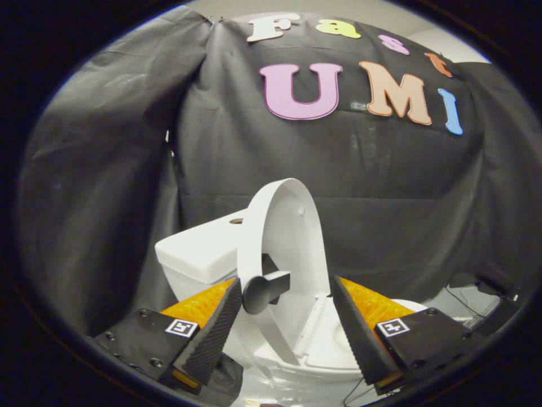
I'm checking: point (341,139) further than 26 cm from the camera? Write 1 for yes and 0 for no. 1
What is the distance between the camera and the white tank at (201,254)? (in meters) 0.202 m
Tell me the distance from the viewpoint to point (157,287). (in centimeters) 38.8 cm
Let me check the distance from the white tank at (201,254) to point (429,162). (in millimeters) 884 mm
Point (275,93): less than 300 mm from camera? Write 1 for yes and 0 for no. 0
